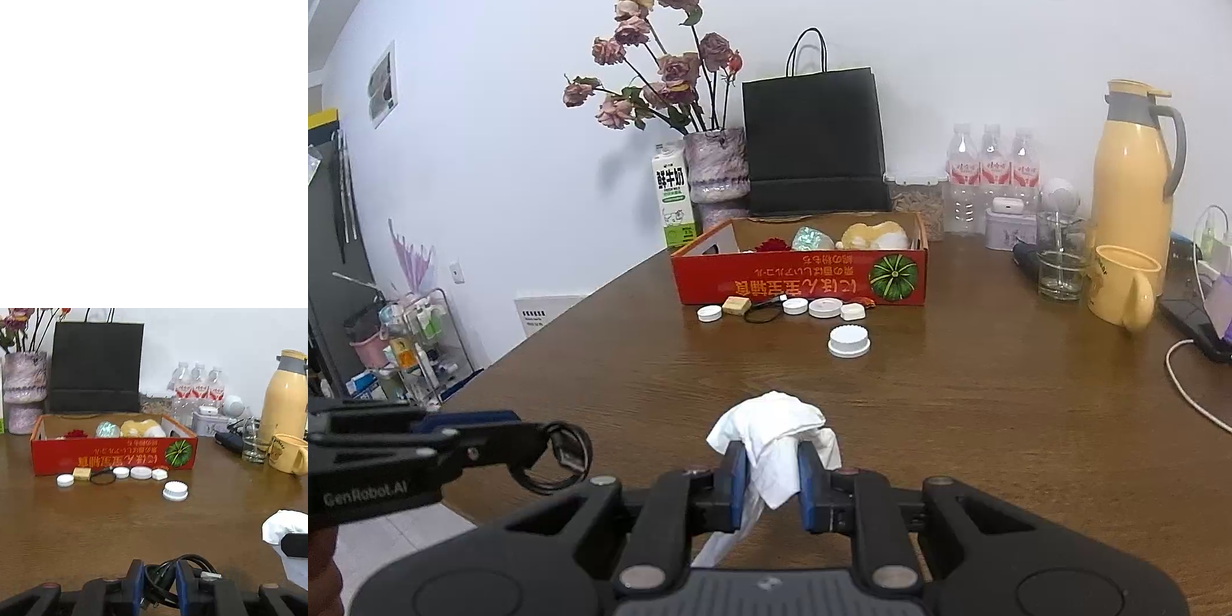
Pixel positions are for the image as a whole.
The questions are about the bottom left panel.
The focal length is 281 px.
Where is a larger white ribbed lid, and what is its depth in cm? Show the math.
Pixel: (175, 491)
Opposite edges: (162, 491), (188, 491)
Size in the image = 188 - 162 = 26 px
Actual size ≈ 4.4 cm
Depth = focal length * actual size / size in the image = 281 * 4.4 / 26 = 47.6 cm
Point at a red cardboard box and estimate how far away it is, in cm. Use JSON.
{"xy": [113, 456], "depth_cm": 52.6}
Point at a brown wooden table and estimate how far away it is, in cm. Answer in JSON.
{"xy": [12, 528], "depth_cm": 34.8}
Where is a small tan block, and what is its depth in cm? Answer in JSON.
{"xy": [82, 473], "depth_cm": 49.4}
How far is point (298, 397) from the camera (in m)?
0.676
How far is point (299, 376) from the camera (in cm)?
66.8
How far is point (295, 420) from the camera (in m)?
0.702
